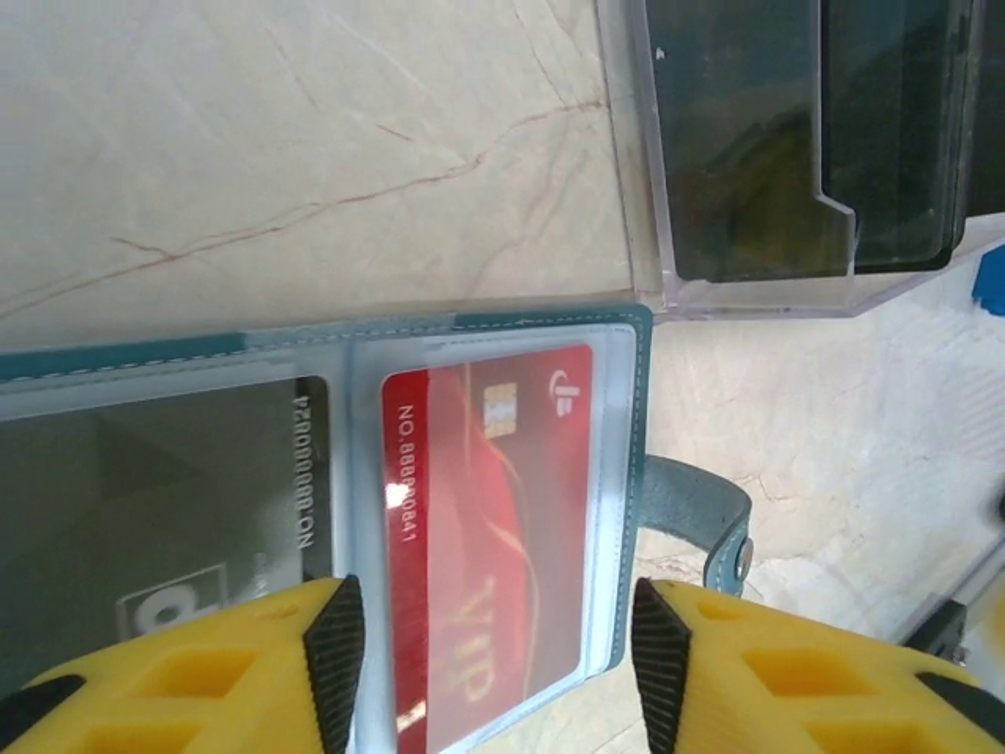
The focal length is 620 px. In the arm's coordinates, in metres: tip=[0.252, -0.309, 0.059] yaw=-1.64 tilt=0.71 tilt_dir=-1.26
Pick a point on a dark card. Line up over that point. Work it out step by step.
Dark card: at (159, 503)
Spot straight below the gripper: (395, 540)
Gap right in the picture ≈ -0.038 m
Gap up in the picture ≈ 0.017 m
Picture right, in the arm's axes = (cos(yaw), sin(yaw)) = (cos(-1.64), sin(-1.64)) = (-0.069, -0.998)
Picture up, in the arm's axes = (-sin(yaw), cos(yaw)) = (0.998, -0.069)
Move = gap right × picture right + gap up × picture up = -0.038 × (-0.069, -0.998) + 0.017 × (0.998, -0.069) = (0.020, 0.037) m
Target = tip + move = (0.252, -0.309) + (0.020, 0.037) = (0.272, -0.272) m
Length of the move = √(0.020² + 0.037²) = 0.042 m
Lined up before moving (within 0.02 m)? 0.042 ≥ 0.02, so no
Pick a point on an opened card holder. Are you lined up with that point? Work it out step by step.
Opened card holder: at (639, 456)
Spot straight below the gripper: (395, 540)
Gap right in the picture ≈ 0.072 m
Gap up in the picture ≈ 0.001 m
Picture right, in the arm's axes = (cos(yaw), sin(yaw)) = (cos(-1.64), sin(-1.64)) = (-0.069, -0.998)
Picture up, in the arm's axes = (-sin(yaw), cos(yaw)) = (0.998, -0.069)
Move = gap right × picture right + gap up × picture up = 0.072 × (-0.069, -0.998) + 0.001 × (0.998, -0.069) = (-0.004, -0.072) m
Target = tip + move = (0.252, -0.309) + (-0.004, -0.072) = (0.248, -0.381) m
Length of the move = √((-0.004)² + (-0.072)²) = 0.072 m
Lined up (within 0.02 m)? 0.072 ≥ 0.02, so no
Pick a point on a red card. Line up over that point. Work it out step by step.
Red card: at (503, 536)
Spot straight below the gripper: (395, 540)
Gap right in the picture ≈ 0.027 m
Gap up in the picture ≈ -0.007 m
Picture right, in the arm's axes = (cos(yaw), sin(yaw)) = (cos(-1.64), sin(-1.64)) = (-0.069, -0.998)
Picture up, in the arm's axes = (-sin(yaw), cos(yaw)) = (0.998, -0.069)
Move = gap right × picture right + gap up × picture up = 0.027 × (-0.069, -0.998) + (-0.007) × (0.998, -0.069) = (-0.009, -0.026) m
Target = tip + move = (0.252, -0.309) + (-0.009, -0.026) = (0.243, -0.335) m
Length of the move = √((-0.009)² + (-0.026)²) = 0.028 m
Lined up before moving (within 0.02 m)? 0.028 ≥ 0.02, so no
